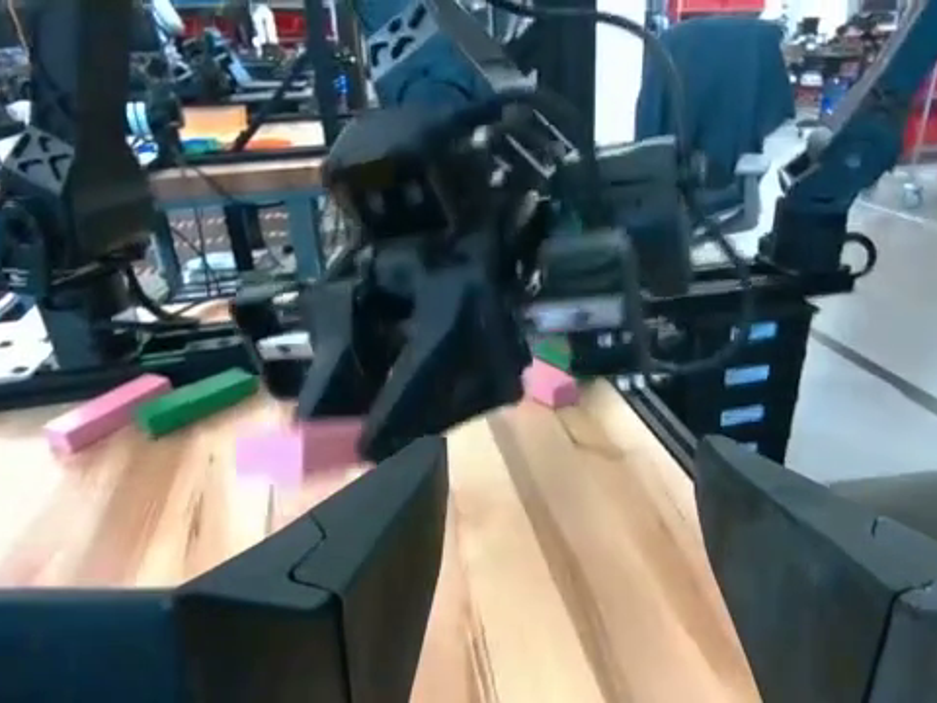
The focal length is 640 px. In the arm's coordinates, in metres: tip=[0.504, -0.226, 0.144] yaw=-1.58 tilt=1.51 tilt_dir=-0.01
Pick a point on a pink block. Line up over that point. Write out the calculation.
Pink block: pixel (98, 418)
Where the gripper would land: below the image
Error right in the image ≈ -0.286 m
Error up in the image ≈ 0.258 m
Image right, in the arm's axes = (cos(yaw), sin(yaw)) = (cos(-1.58), sin(-1.58)) = (-0.009, -1.000)
Image up, in the arm's axes = (-sin(yaw), cos(yaw)) = (1.000, -0.009)
Move = error right × image right + error up × image up = -0.286 × (-0.009, -1.000) + 0.258 × (1.000, -0.009) = (0.261, 0.284) m
Goal = tip + move = (0.504, -0.226) + (0.261, 0.284) = (0.765, 0.058) m
Length of the move = √(0.261² + 0.284²) = 0.386 m
Already lined up (within 0.02 m)? 0.386 ≥ 0.02, so no
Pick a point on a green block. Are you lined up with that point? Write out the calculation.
Green block: pixel (202, 399)
Where the gripper would land: below the image
Error right in the image ≈ -0.229 m
Error up in the image ≈ 0.281 m
Image right, in the arm's axes = (cos(yaw), sin(yaw)) = (cos(-1.58), sin(-1.58)) = (-0.009, -1.000)
Image up, in the arm's axes = (-sin(yaw), cos(yaw)) = (1.000, -0.009)
Move = error right × image right + error up × image up = -0.229 × (-0.009, -1.000) + 0.281 × (1.000, -0.009) = (0.283, 0.226) m
Goal = tip + move = (0.504, -0.226) + (0.283, 0.226) = (0.787, 0.000) m
Length of the move = √(0.283² + 0.226²) = 0.362 m
Lined up (within 0.02 m)? 0.362 ≥ 0.02, so no
